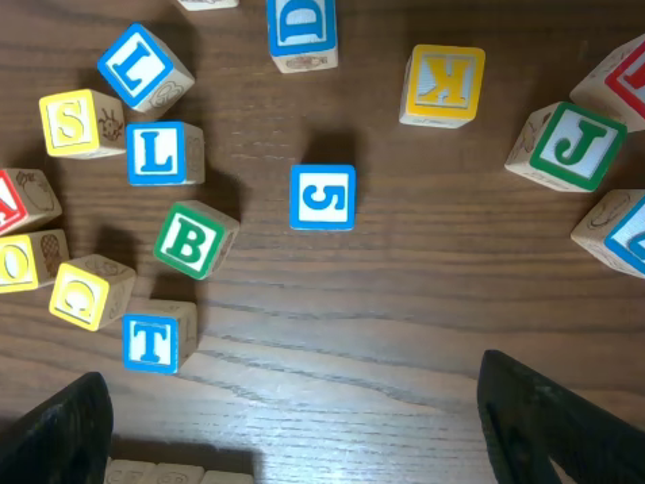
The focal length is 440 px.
need to line the fingers up with the blue-bordered cube @ [321, 181], which way, left or right?
right

How far in front of the end effector tip, along its axis, is the blue-bordered cube @ [321, 181]?
about 0.123 metres

Please say if the blue-rimmed cube @ [640, 233] is on the left or right of the tool.
right

In the approach direction, what's the distance between the fingertips and the blue-rimmed cube @ [640, 233]?
about 0.097 metres

Tell me whether the blue-bordered cube @ [321, 181] is above or below the gripper axis in the wrist view, and how far.
up: 0.011 metres

